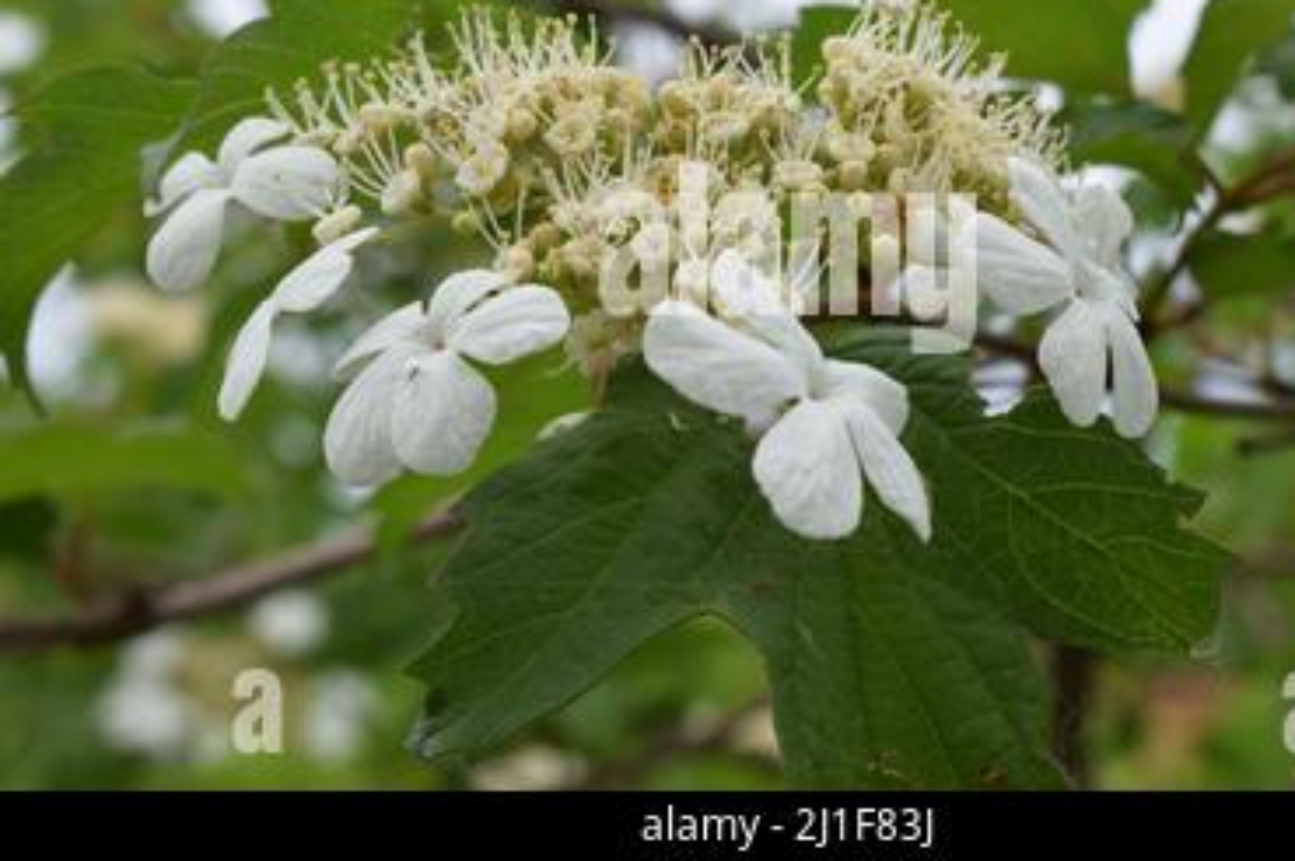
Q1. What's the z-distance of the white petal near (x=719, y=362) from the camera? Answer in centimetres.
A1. 25.8

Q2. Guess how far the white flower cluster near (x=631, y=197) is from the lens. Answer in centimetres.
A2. 27.9

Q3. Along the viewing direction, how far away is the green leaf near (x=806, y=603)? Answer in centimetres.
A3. 27.6

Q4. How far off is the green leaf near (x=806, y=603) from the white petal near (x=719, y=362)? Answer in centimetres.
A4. 2.7

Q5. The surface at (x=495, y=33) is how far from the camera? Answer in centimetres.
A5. 31.1

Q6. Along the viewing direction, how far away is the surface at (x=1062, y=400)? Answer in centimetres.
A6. 27.3

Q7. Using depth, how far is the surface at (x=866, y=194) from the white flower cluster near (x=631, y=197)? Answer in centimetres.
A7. 1.9

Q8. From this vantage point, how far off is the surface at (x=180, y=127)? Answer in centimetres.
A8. 31.6

